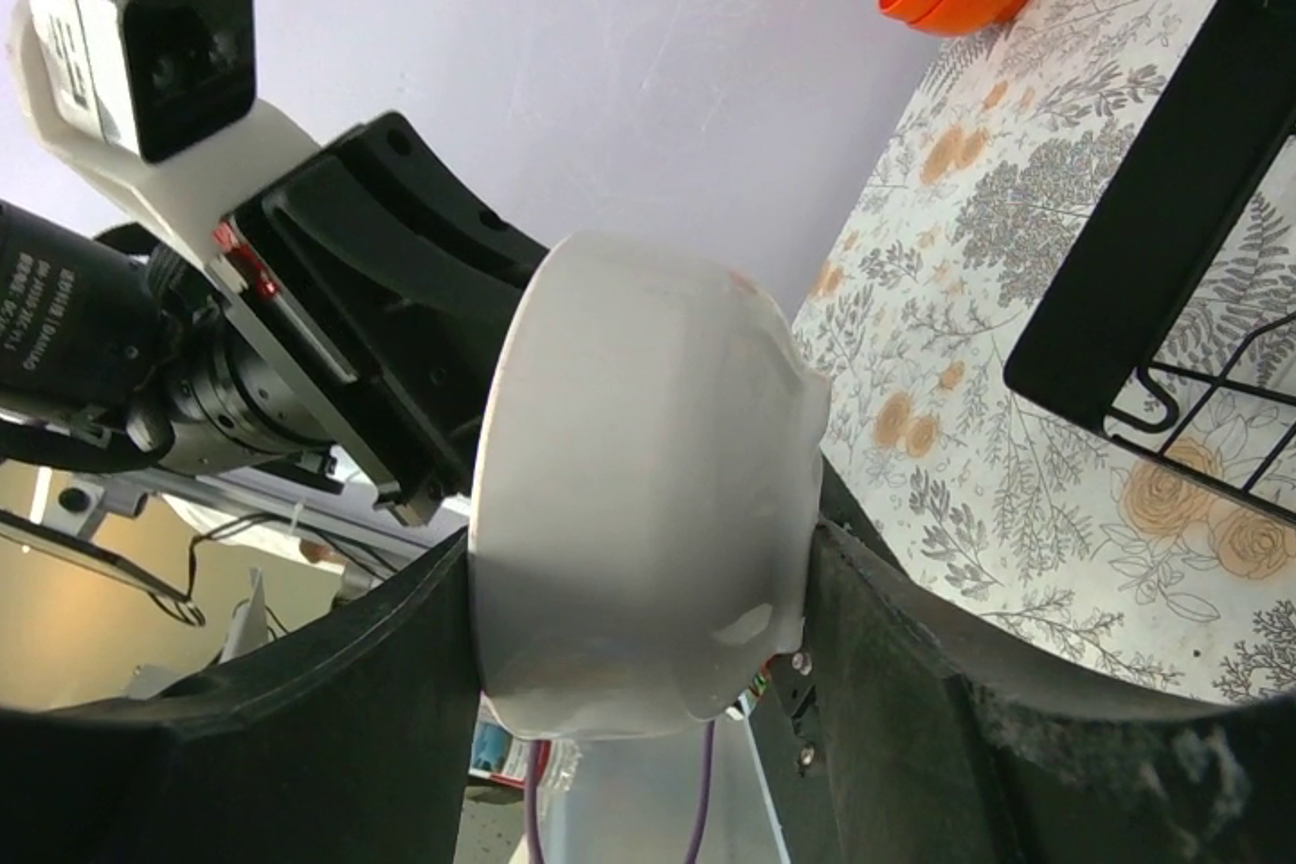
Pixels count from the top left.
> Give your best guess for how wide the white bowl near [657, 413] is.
6.0 cm
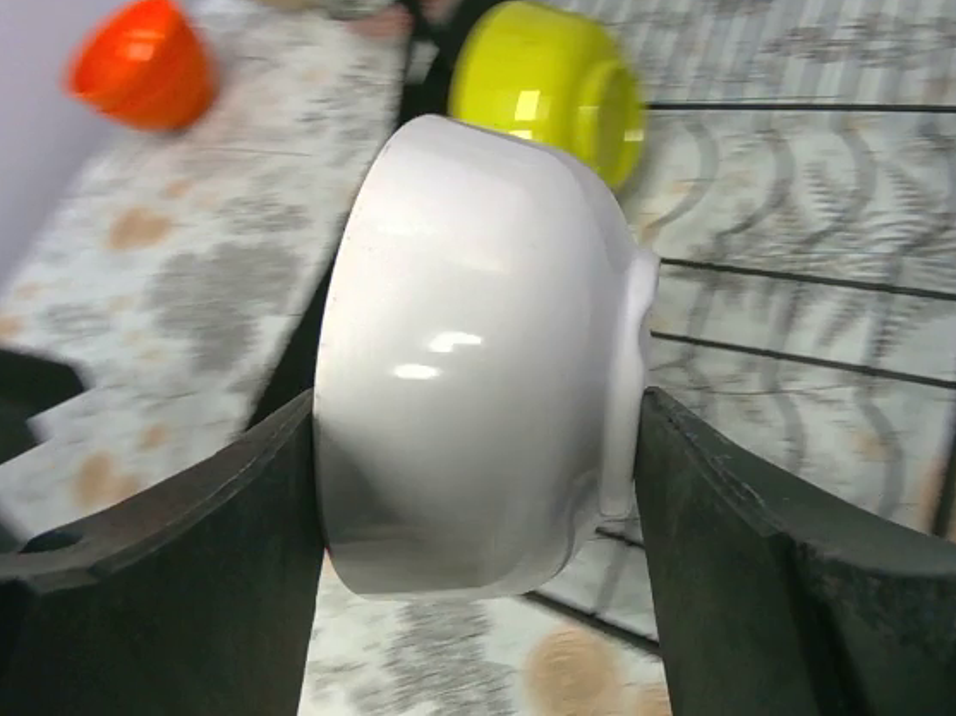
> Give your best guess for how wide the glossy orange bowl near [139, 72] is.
10.7 cm
